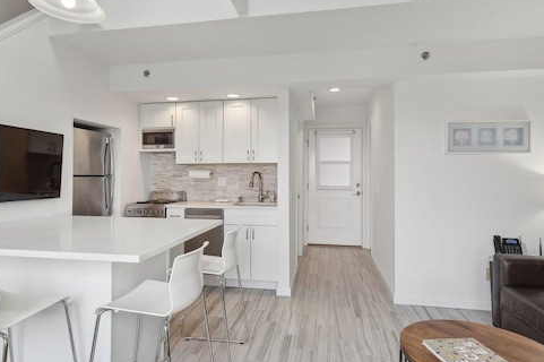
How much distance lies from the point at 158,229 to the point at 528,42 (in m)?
3.46

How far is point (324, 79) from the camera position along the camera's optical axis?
3.20 m

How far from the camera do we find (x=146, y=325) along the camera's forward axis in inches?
81.5

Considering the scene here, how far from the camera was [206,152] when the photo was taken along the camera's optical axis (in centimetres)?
406

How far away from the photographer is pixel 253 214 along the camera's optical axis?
370cm

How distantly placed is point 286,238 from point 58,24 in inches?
114

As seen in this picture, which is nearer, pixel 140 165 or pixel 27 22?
pixel 27 22

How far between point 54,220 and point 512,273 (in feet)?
11.6

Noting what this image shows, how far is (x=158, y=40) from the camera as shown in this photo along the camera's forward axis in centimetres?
287

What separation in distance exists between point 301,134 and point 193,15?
3379 millimetres

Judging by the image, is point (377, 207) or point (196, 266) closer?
point (196, 266)

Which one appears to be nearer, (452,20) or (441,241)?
(452,20)

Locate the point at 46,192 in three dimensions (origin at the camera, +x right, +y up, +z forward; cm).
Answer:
(-193, -10, 275)

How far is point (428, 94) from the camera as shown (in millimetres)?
3304

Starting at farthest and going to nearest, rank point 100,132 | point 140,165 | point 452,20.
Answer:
point 140,165 → point 100,132 → point 452,20

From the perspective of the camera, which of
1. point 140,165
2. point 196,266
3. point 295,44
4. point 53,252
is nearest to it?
point 53,252

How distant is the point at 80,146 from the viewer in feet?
10.6

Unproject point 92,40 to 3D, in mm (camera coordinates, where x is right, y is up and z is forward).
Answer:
(-1607, 1259, 2843)

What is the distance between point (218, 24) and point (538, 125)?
3102 millimetres

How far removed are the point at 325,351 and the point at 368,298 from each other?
126 cm

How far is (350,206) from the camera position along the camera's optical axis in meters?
5.96

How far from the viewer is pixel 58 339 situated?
1784 millimetres

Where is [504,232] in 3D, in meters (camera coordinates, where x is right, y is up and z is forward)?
(2.25, -0.49, 3.24)
